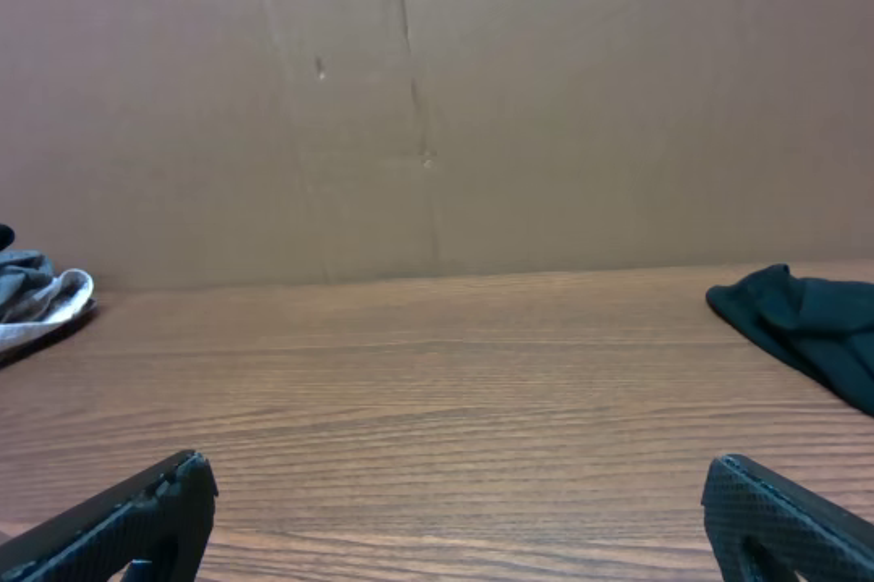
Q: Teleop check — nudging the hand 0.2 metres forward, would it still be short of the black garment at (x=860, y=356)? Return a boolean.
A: True
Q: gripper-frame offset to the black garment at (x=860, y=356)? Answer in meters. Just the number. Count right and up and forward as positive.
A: +0.287, -0.128, +0.250
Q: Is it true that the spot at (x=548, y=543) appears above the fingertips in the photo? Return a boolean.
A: False
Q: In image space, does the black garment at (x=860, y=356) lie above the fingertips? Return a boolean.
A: True
